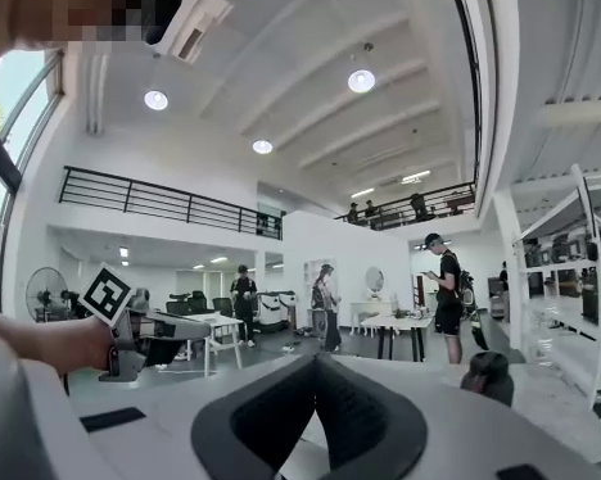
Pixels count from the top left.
Give me the depth of the point at x=380, y=213.
=> 5.84 m
camera-to-point at x=391, y=140 minus camera-to-point at x=152, y=159?
=> 1.84 m
Measure how much further back the point at x=167, y=157 is relative to the point at x=274, y=344.
=> 0.80 m
Let me know the depth of the point at x=190, y=199.
=> 4.56 m
